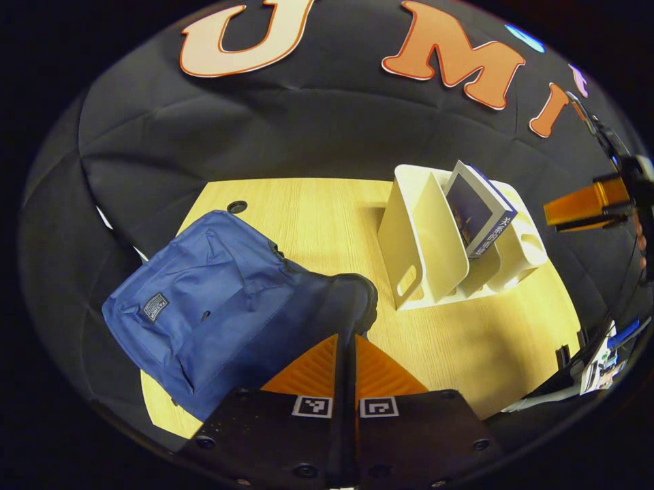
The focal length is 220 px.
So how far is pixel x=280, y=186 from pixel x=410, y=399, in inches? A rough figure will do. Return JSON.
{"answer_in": 25}
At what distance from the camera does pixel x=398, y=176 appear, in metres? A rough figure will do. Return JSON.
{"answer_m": 0.39}
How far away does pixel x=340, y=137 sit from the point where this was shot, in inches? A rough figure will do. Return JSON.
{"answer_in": 20}
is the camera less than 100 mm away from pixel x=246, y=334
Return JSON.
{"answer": false}
